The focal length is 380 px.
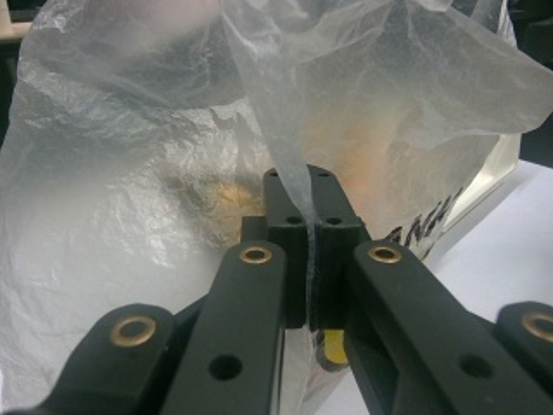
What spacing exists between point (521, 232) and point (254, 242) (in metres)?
0.476

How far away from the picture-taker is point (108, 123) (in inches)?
5.19

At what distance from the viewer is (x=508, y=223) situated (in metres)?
0.465

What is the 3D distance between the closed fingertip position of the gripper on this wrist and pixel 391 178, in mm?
53

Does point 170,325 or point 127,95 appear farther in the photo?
point 127,95

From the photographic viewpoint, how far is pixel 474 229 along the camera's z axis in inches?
17.94

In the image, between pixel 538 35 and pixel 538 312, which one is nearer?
pixel 538 312

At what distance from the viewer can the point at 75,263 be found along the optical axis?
13.2 centimetres

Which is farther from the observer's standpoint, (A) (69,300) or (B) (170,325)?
(A) (69,300)

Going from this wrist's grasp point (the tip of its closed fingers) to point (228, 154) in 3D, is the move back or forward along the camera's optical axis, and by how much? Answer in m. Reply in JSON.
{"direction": "forward", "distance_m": 0.026}

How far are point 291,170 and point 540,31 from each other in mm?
219

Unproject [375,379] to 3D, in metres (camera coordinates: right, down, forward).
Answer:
(0.019, 0.033, 0.071)

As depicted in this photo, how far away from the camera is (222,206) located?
0.451 ft

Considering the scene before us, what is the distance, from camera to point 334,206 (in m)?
0.093

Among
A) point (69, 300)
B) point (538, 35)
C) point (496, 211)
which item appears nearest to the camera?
point (69, 300)

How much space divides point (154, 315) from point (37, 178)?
9.8cm

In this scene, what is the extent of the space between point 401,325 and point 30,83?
0.444 ft

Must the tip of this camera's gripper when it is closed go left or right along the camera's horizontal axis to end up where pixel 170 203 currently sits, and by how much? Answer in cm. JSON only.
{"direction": "left", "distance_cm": 4.7}

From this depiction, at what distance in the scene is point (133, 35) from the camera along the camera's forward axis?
0.128 metres

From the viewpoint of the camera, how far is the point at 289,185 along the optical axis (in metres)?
0.097

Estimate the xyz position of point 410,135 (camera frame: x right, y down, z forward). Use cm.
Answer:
(5.1, -2.7, 14.2)

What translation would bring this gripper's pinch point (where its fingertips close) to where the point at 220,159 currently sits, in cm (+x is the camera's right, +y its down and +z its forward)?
(-2.9, -1.9, 2.6)

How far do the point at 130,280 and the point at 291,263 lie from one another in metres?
0.072

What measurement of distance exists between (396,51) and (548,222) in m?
0.464

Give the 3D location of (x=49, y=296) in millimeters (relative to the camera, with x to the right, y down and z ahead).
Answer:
(-81, 32, 131)

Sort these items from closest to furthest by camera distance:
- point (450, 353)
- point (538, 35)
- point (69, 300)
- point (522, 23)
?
point (450, 353) → point (69, 300) → point (538, 35) → point (522, 23)

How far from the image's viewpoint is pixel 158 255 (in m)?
0.133
